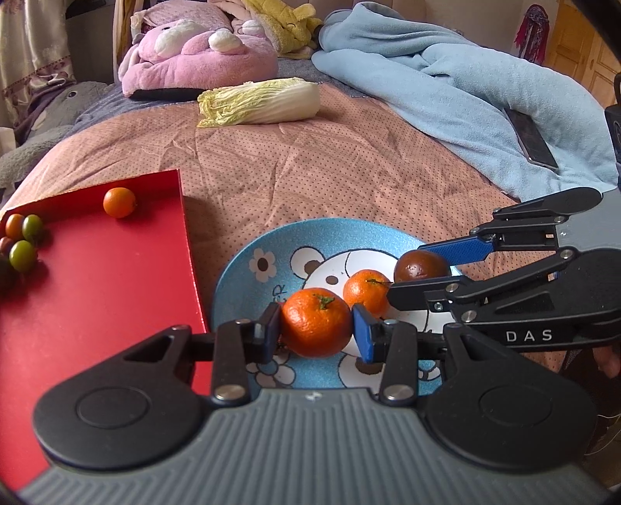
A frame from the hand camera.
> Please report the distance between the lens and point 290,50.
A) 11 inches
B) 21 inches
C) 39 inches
C) 39 inches
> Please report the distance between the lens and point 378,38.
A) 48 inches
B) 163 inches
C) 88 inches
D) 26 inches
D) 26 inches
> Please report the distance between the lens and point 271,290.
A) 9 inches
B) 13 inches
A) 9 inches
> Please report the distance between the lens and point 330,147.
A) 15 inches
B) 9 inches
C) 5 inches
A) 15 inches
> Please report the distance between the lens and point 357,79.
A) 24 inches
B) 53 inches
A) 24 inches
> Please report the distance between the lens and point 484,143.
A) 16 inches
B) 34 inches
A) 16 inches
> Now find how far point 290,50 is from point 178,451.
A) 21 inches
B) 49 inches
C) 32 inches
B) 49 inches
